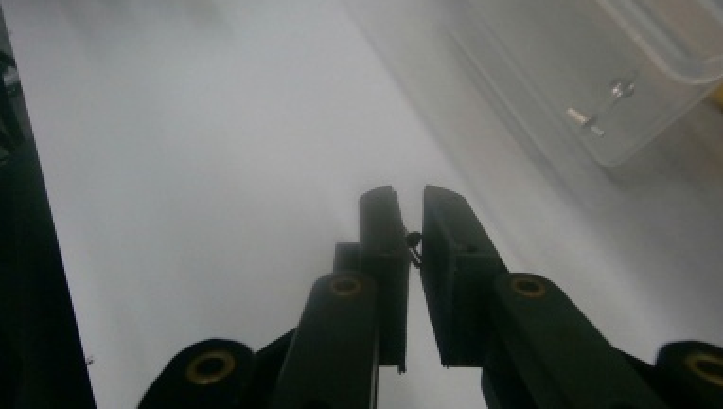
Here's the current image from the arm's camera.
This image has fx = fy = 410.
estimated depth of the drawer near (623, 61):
198 mm
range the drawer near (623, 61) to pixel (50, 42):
307 mm
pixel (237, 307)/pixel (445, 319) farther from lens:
pixel (237, 307)
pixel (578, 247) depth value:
172 mm
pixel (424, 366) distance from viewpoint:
163 mm
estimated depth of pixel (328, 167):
195 mm
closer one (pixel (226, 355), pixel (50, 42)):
pixel (226, 355)
